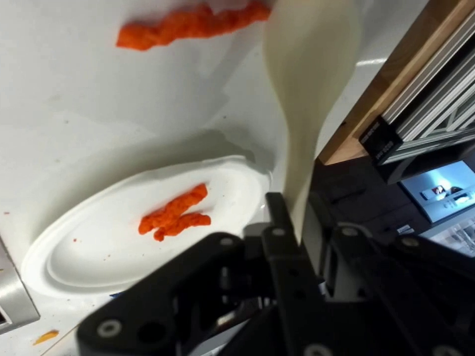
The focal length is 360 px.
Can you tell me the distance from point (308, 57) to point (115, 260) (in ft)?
0.588

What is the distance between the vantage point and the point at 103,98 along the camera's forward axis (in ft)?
0.419

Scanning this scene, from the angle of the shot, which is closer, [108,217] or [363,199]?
[108,217]

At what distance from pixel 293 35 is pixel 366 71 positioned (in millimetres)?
79

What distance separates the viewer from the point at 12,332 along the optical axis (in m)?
0.261

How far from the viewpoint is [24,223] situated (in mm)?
164

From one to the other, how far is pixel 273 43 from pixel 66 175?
101mm

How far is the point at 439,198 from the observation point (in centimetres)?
183.4

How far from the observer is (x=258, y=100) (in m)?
0.173

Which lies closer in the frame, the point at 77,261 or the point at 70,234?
the point at 70,234

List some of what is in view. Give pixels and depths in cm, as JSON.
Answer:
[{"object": "spoon", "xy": [305, 114], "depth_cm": 14.6}]

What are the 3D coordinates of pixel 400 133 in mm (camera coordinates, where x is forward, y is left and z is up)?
(356, -156, 43)

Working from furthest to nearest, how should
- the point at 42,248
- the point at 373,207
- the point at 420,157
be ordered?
1. the point at 373,207
2. the point at 420,157
3. the point at 42,248

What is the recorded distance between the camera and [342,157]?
1.377 feet

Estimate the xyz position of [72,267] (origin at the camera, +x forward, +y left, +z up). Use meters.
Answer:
(0.211, 0.098, -0.053)

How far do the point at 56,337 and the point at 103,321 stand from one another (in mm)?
292

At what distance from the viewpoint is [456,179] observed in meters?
1.928

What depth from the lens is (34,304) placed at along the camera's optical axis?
0.788 feet
